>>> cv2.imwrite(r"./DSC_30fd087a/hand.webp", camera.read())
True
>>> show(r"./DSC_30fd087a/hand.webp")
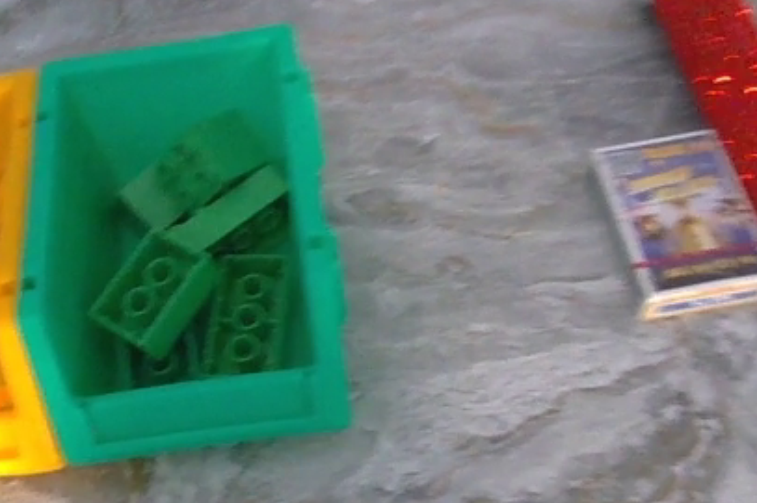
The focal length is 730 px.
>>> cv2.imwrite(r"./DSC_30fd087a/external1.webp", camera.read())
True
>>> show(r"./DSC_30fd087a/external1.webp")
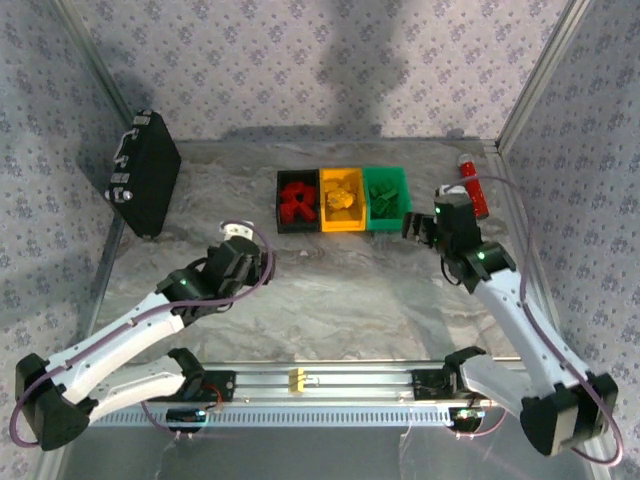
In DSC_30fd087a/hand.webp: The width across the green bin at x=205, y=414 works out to 12 centimeters.
